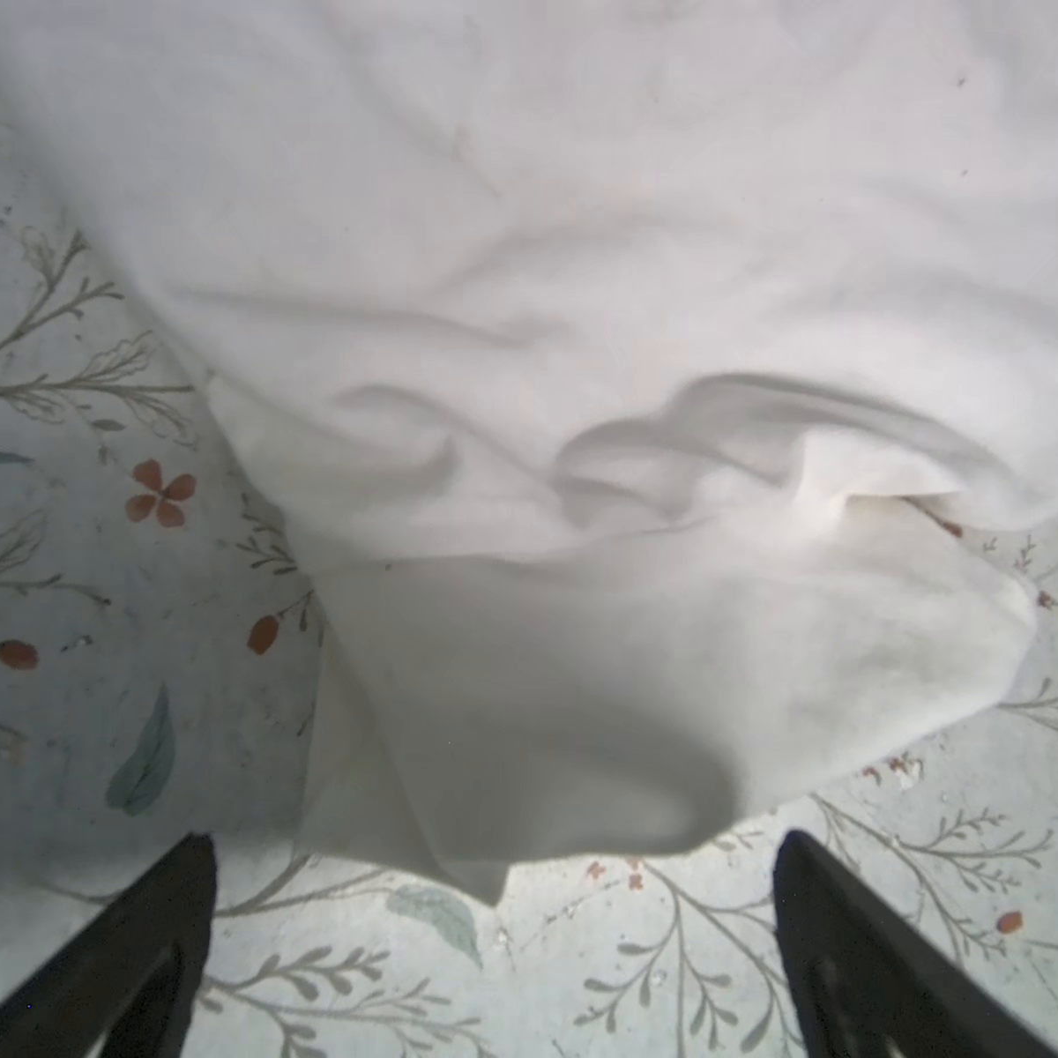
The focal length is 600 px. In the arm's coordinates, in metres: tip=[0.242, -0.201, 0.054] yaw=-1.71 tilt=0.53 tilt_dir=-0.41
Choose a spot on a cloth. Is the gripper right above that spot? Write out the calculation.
Cloth: at (617, 292)
Going straight down, the gripper lands at: (457, 774)
Offset right in the picture ≈ 0.039 m
Offset up in the picture ≈ 0.106 m
Picture right, in the arm's axes = (cos(yaw), sin(yaw)) = (cos(-1.71), sin(-1.71)) = (-0.139, -0.990)
Picture up, in the arm's axes = (-sin(yaw), cos(yaw)) = (0.990, -0.139)
Move = offset right × picture right + offset up × picture up = 0.039 × (-0.139, -0.990) + 0.106 × (0.990, -0.139) = (0.100, -0.053) m
Goal = tip + move = (0.242, -0.201) + (0.100, -0.053) = (0.342, -0.254) m
Length of the move = √(0.100² + (-0.053)²) = 0.113 m
Lined up (within 0.02 m)? 0.113 ≥ 0.02, so no
